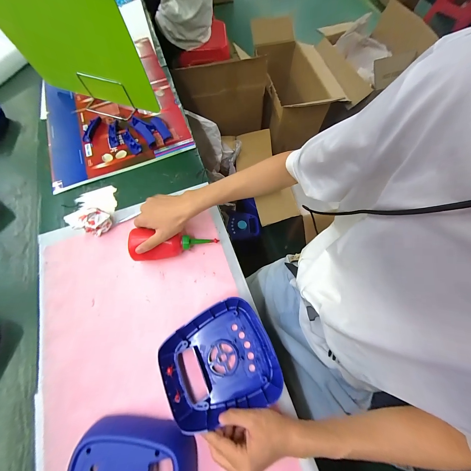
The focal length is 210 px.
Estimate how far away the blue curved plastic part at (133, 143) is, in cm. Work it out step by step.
Opposite edges: (123, 131), (139, 153)
Real size ≈ 7.5 cm
Size in pixels = √((139 − 123)² + (153 − 131)²) = 27 px
Depth = focal length × real size ÷ size in pixels = 210 × 7.5 ÷ 27 = 58.3 cm
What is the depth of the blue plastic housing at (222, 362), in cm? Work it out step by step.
Opposite edges: (165, 392), (272, 345)
Real size ≈ 20.0 cm
Size in pixels = √((272 − 165)² + (392 − 345)²) = 117 px
Depth = focal length × real size ÷ size in pixels = 210 × 20.0 ÷ 117 = 35.9 cm
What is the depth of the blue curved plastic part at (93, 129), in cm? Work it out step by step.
Opposite edges: (98, 116), (85, 142)
Real size ≈ 8.1 cm
Size in pixels = √((98 − 85)² + (142 − 116)²) = 29 px
Depth = focal length × real size ÷ size in pixels = 210 × 8.1 ÷ 29 = 58.7 cm
